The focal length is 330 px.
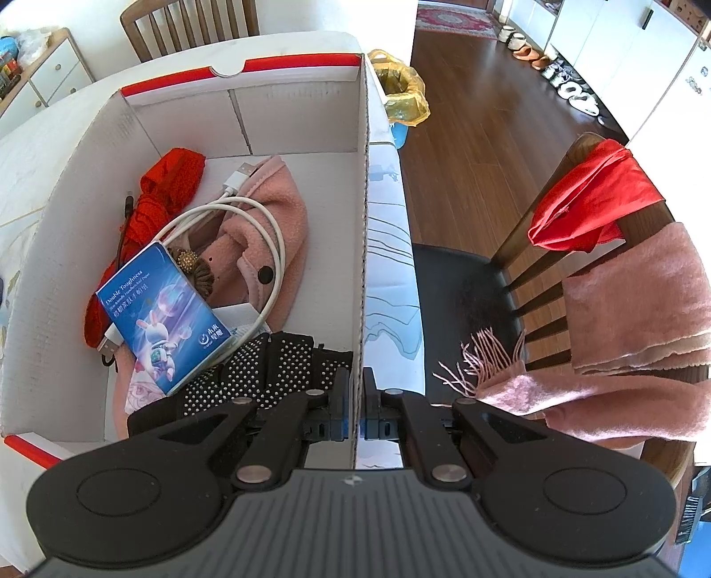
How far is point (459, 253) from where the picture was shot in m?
0.584

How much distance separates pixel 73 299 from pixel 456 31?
248.7cm

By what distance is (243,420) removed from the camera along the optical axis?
0.246ft

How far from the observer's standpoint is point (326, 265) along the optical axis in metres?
0.240

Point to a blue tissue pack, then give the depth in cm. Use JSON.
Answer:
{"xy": [165, 320], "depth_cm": 15.4}

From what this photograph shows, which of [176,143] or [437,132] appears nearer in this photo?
[176,143]

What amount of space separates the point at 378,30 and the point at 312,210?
1.100 m

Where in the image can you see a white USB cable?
[249,214]

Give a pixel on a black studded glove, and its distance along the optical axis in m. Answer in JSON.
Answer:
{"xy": [267, 369], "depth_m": 0.171}

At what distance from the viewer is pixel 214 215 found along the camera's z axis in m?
0.203

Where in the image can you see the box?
(359,222)

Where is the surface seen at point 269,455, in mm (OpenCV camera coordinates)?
(-17, 32, 60)

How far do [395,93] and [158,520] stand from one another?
4.273 ft

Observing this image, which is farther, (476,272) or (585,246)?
(476,272)

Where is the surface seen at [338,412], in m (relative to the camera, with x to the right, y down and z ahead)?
(-0.005, 0.033, 0.092)

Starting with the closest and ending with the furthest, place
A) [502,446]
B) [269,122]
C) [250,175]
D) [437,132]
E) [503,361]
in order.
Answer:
[502,446]
[250,175]
[269,122]
[503,361]
[437,132]

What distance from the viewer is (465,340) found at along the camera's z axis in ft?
1.701

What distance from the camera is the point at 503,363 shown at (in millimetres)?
501

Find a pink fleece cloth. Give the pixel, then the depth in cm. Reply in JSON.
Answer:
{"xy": [291, 215], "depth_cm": 21.0}

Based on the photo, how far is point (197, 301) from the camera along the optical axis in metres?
0.164

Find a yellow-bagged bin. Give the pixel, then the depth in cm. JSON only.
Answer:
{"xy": [402, 89], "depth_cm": 102.8}

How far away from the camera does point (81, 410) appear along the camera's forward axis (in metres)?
0.166

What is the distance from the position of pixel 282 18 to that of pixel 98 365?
1173mm
